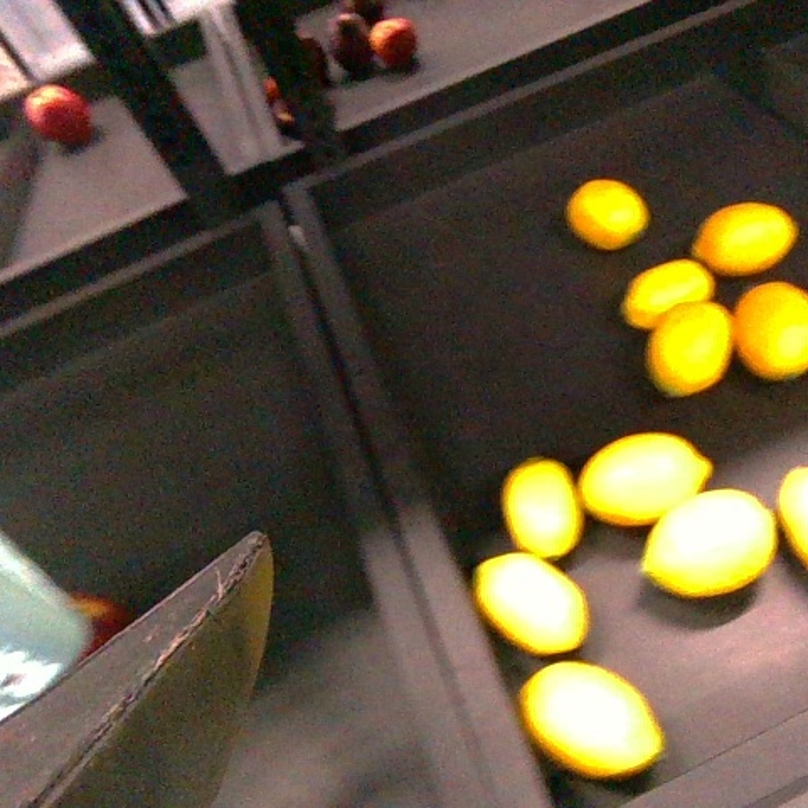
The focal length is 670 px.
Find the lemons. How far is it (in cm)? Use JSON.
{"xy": [709, 542], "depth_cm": 42.3}
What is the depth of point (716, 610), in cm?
44.1
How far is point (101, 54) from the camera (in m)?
0.660
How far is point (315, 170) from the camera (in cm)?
82.4
